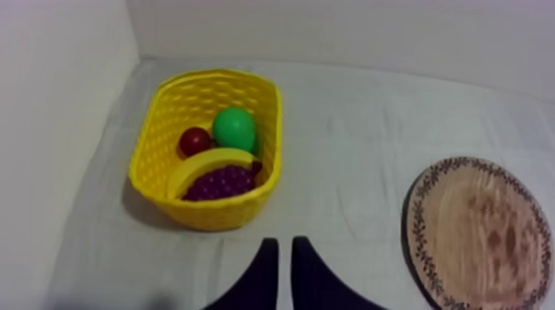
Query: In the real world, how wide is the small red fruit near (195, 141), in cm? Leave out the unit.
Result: 4.8
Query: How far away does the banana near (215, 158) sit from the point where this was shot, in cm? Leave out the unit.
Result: 44.3
